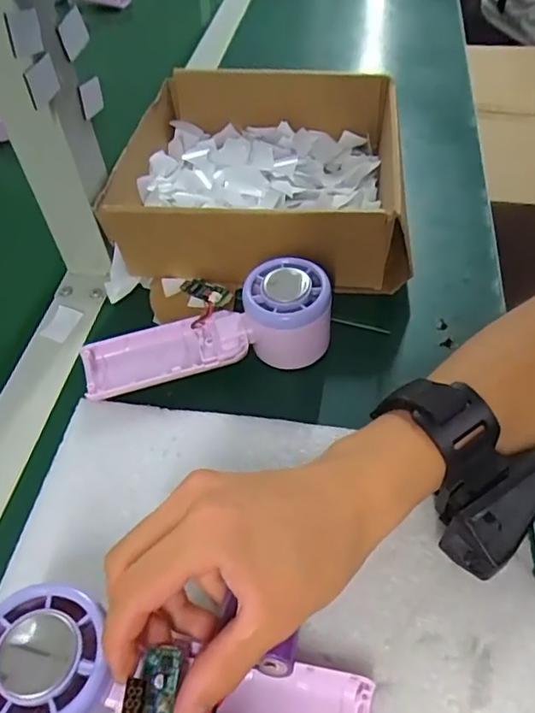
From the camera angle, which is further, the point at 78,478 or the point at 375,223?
the point at 375,223

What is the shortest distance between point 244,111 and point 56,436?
0.351 meters

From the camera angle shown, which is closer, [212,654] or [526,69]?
[212,654]

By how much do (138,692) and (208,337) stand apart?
0.209 meters

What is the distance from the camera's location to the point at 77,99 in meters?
0.358

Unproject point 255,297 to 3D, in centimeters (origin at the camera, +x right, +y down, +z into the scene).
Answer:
(-0.8, -3.7, 34.5)

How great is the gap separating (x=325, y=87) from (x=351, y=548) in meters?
0.412

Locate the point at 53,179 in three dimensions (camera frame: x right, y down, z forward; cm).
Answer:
(-14.8, -12.2, 37.5)

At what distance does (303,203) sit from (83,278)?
19.0 cm

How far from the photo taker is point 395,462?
0.255 metres

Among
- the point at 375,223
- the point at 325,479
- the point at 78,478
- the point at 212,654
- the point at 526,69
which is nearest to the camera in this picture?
the point at 212,654

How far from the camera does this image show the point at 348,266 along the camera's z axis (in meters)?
0.390

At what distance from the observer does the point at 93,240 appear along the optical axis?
414mm

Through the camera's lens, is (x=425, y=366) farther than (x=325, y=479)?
Yes

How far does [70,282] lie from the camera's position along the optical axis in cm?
43.1

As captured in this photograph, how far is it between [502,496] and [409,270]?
0.595 ft

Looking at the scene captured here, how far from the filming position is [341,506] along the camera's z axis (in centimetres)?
24.0

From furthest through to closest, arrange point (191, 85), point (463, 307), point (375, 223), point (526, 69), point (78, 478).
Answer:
point (526, 69) > point (191, 85) > point (463, 307) > point (375, 223) > point (78, 478)

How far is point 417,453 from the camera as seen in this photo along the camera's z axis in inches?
10.18

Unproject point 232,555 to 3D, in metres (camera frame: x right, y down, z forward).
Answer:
(-0.013, 0.076, 0.207)

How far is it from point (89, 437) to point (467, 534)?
221 mm

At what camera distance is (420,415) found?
0.873 ft

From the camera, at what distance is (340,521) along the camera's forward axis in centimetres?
23.8
